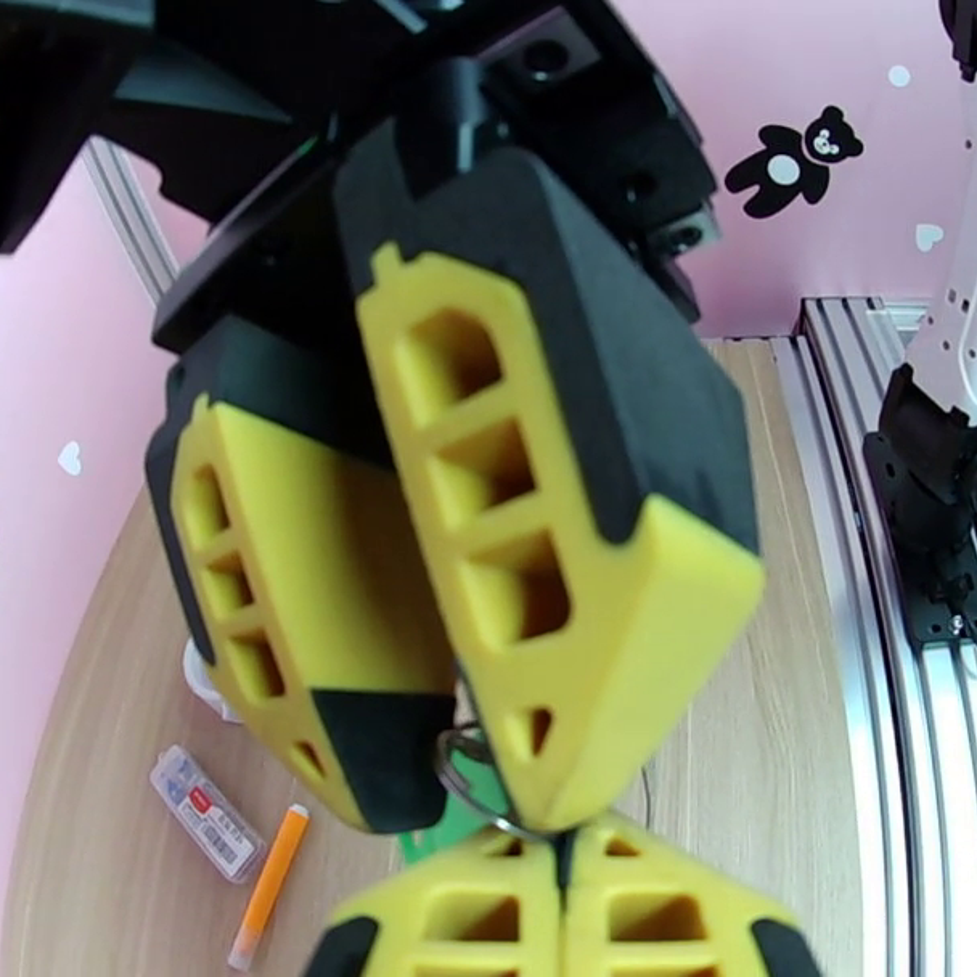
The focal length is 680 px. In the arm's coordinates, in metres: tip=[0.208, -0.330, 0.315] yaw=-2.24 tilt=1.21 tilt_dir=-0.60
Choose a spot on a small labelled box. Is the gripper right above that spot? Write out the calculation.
Small labelled box: pixel (227, 839)
Going straight down, the gripper lands at: (578, 832)
Offset right in the picture ~ -0.291 m
Offset up in the picture ~ 0.053 m
Picture right, in the arm's axes = (cos(yaw), sin(yaw)) = (cos(-2.24), sin(-2.24)) = (-0.620, -0.784)
Picture up, in the arm's axes = (-sin(yaw), cos(yaw)) = (0.784, -0.620)
Move = offset right * picture right + offset up * picture up = -0.291 * (-0.620, -0.784) + 0.053 * (0.784, -0.620) = (0.222, 0.195) m
New position = tip + move = (0.208, -0.330) + (0.222, 0.195) = (0.430, -0.135) m
Distance to move = sqrt(0.222**2 + 0.195**2) = 0.295 m
Lined up (within 0.02 m)? 0.295 >= 0.02, so no
